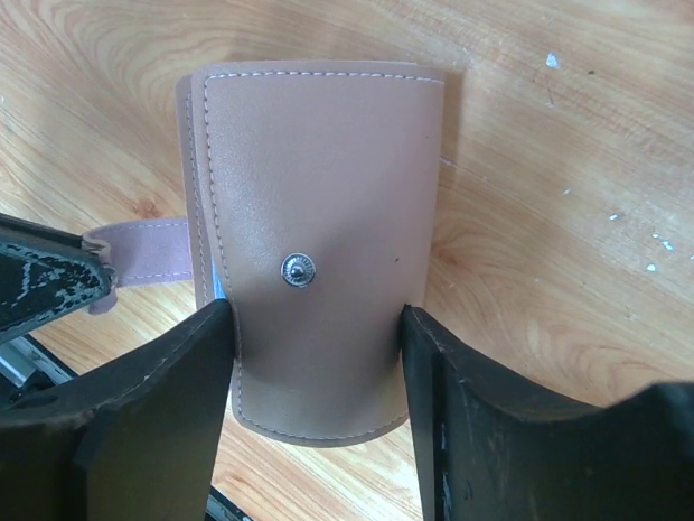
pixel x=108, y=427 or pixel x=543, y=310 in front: Pixel x=108, y=427.
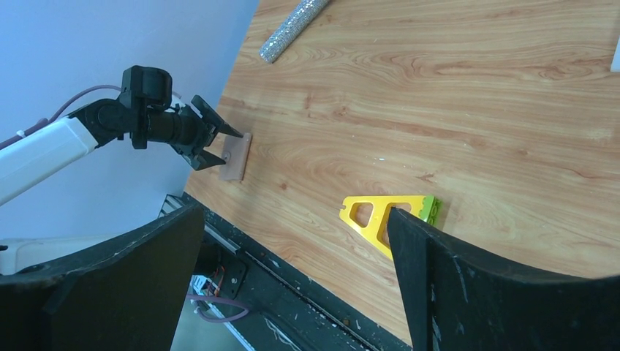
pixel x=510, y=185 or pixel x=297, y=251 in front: Pixel x=510, y=185.
